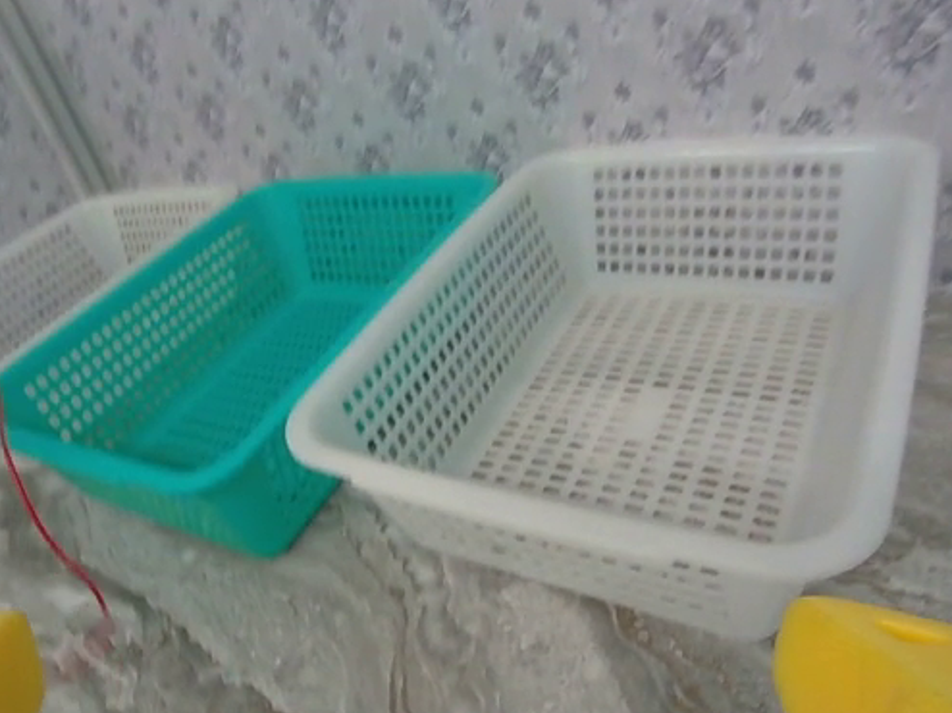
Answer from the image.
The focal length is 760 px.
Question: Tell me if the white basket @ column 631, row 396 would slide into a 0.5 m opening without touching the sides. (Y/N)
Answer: Y

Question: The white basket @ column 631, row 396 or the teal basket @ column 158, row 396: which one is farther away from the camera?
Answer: the teal basket

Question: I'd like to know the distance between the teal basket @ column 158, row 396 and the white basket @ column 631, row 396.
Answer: 0.367 m

